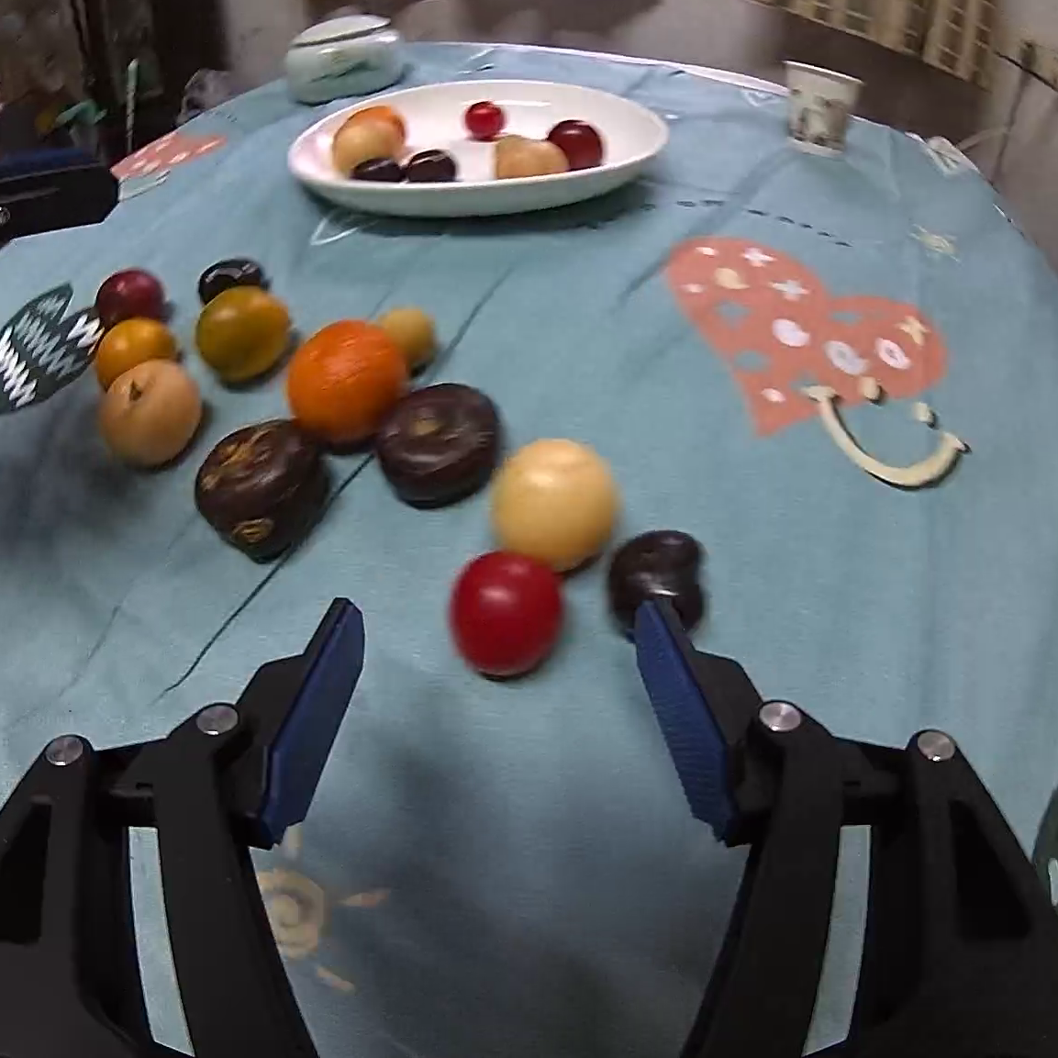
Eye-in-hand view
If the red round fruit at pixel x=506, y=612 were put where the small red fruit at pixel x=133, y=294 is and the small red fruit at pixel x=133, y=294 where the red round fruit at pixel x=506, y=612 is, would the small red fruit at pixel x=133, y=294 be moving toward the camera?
Yes.
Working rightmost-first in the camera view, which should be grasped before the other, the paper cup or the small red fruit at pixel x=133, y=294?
The paper cup.
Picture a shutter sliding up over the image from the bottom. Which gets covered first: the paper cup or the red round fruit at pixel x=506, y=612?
The red round fruit.
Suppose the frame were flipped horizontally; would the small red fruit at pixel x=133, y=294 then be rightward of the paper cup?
Yes.
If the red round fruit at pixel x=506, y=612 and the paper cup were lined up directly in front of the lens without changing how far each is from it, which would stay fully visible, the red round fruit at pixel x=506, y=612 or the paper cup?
The red round fruit.
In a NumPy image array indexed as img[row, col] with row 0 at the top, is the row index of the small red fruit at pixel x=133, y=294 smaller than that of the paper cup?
No.
